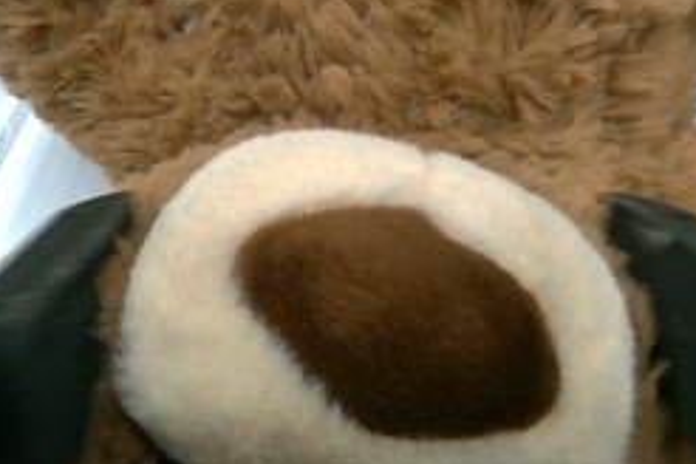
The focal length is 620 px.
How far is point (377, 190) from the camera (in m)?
0.076
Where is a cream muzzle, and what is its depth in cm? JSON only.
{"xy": [188, 338], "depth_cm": 6.9}
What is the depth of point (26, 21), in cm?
11.0
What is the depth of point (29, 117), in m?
0.242
